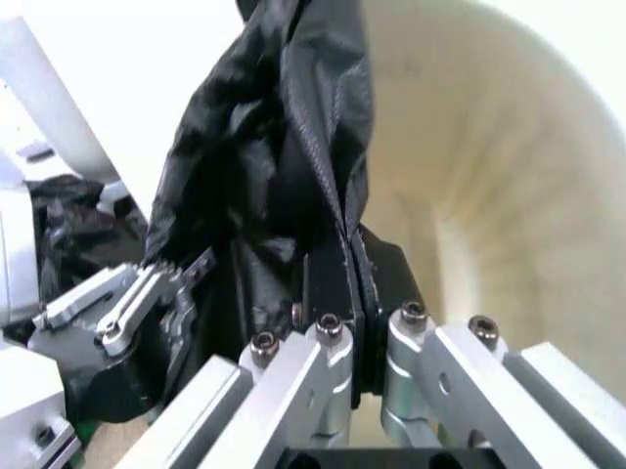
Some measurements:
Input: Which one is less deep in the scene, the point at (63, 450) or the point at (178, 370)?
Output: The point at (63, 450)
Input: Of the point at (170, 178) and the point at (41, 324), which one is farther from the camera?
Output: The point at (170, 178)
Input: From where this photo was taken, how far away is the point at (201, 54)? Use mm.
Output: 510 mm
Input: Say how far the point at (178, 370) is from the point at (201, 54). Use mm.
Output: 457 mm
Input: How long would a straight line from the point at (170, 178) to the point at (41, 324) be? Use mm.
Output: 80 mm
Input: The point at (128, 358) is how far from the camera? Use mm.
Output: 130 mm
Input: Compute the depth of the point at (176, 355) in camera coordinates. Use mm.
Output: 159 mm
